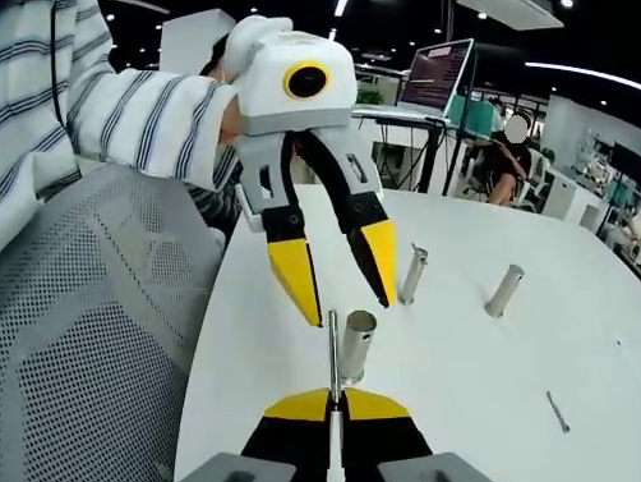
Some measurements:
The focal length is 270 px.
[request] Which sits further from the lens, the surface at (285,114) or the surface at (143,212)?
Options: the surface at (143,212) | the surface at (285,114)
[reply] the surface at (143,212)
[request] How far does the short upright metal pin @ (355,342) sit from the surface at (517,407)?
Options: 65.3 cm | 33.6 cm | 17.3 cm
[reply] 17.3 cm
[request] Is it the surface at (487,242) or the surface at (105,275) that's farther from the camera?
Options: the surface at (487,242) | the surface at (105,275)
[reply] the surface at (487,242)
